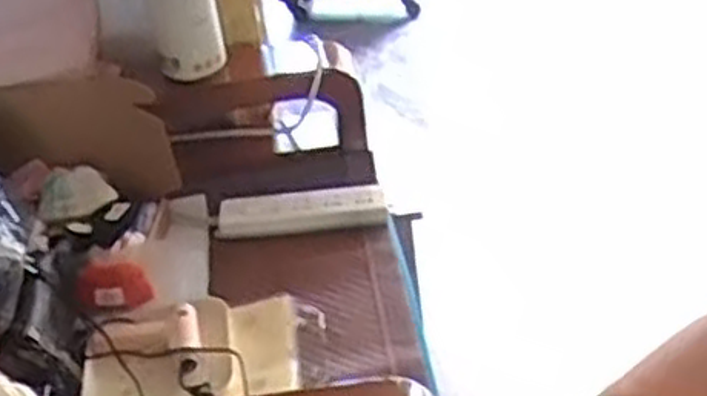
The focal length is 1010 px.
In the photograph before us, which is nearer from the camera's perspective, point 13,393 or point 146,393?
point 13,393

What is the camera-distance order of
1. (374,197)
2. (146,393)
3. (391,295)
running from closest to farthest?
(146,393) < (391,295) < (374,197)

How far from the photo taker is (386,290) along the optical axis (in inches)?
46.36

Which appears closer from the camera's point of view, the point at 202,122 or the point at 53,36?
the point at 53,36

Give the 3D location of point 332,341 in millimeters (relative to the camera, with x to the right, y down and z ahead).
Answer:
(-23, 160, 1124)

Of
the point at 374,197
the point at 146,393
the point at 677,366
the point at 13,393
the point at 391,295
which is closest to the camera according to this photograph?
the point at 677,366

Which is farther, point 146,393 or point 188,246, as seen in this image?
point 188,246

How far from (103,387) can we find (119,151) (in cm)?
33.2

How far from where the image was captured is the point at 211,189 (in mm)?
1324

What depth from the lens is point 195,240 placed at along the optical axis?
1277 mm

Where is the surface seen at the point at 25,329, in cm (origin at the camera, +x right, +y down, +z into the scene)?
(-34.0, 13.6, 104.8)

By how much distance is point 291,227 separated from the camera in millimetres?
1291

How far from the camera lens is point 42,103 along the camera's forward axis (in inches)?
48.58

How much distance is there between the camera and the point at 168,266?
3.966 ft

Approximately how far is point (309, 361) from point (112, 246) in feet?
0.961

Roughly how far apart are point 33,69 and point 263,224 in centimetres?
36.0

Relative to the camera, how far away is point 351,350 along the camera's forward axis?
110.6 cm

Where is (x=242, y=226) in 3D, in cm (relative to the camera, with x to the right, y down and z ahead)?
(-14.1, 3.6, 128.3)

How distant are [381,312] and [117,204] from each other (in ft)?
1.151

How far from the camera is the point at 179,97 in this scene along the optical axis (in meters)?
1.379

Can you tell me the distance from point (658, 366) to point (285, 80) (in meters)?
1.080

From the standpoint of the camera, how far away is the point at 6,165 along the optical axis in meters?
1.286

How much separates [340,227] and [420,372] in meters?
0.272
